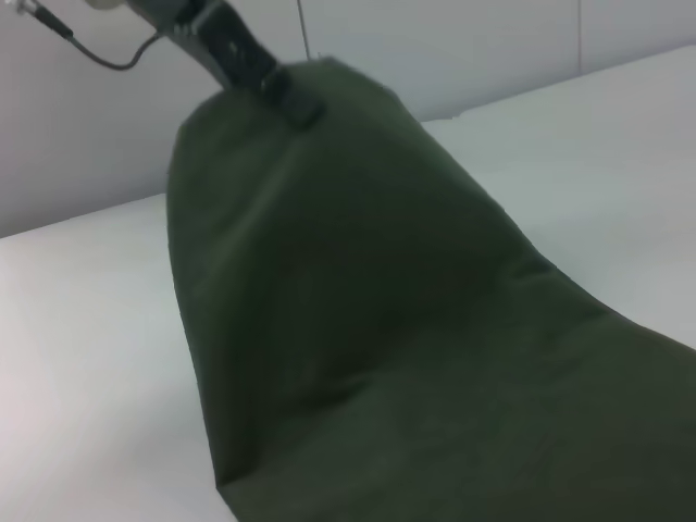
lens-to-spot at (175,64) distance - 72 centimetres
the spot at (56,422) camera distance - 38 centimetres
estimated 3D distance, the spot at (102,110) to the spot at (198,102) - 10 centimetres
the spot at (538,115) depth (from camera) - 78 centimetres
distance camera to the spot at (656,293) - 39 centimetres
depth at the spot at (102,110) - 72 centimetres
